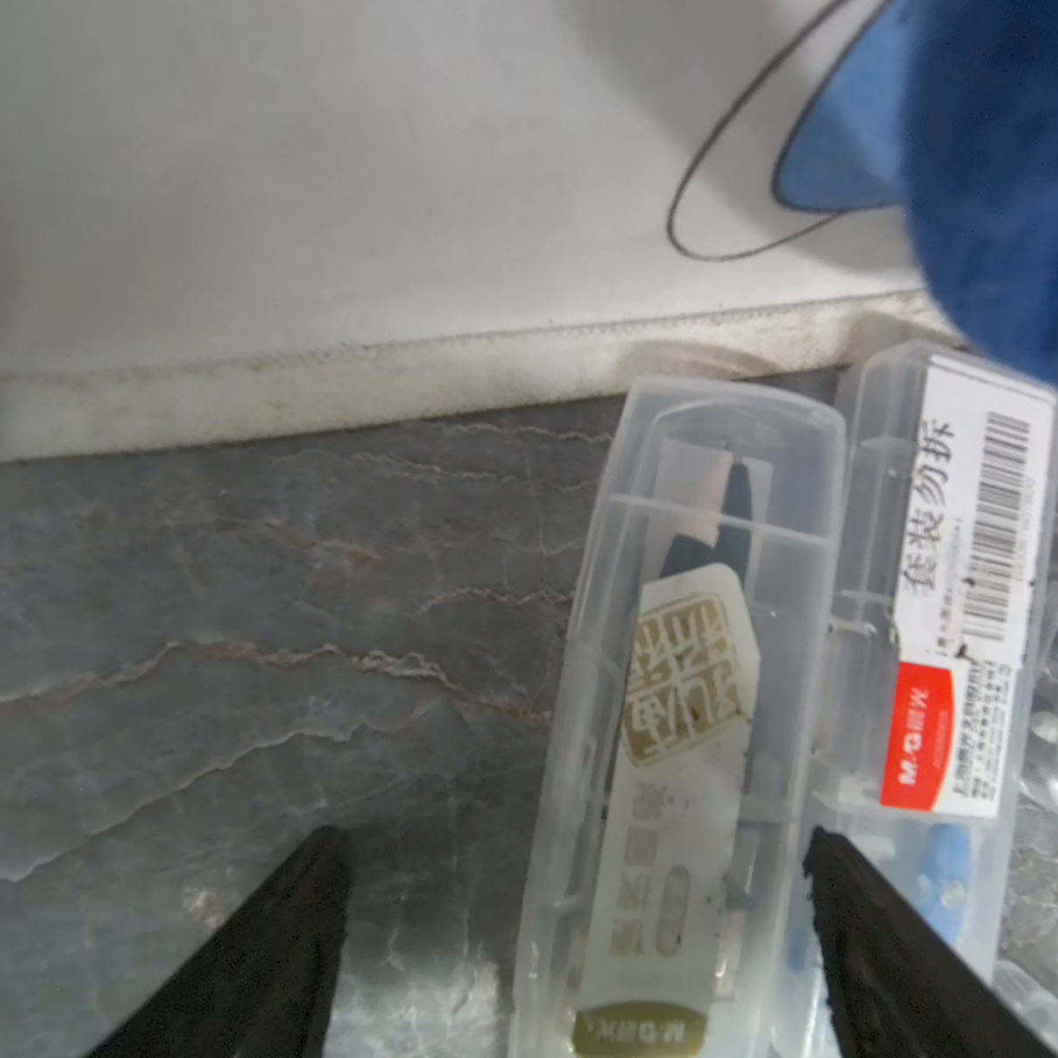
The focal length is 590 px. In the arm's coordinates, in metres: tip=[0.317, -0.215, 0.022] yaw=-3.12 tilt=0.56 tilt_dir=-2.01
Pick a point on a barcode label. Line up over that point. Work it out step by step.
Barcode label: at (980, 494)
Where the gripper would land: (575, 857)
Offset right in the image ≈ 0.074 m
Offset up in the image ≈ 0.055 m
Image right, in the arm's axes = (cos(yaw), sin(yaw)) = (cos(-3.12), sin(-3.12)) = (-1.000, -0.022)
Image up, in the arm's axes = (-sin(yaw), cos(yaw)) = (0.022, -1.000)
Move = offset right × image right + offset up × image up = 0.074 × (-1.000, -0.022) + 0.055 × (0.022, -1.000) = (-0.073, -0.057) m
New position = tip + move = (0.317, -0.215) + (-0.073, -0.057) = (0.244, -0.272) m
Distance to move = √((-0.073)² + (-0.057)²) = 0.093 m
Lined up before the move (within 0.02 m)? 0.093 ≥ 0.02, so no
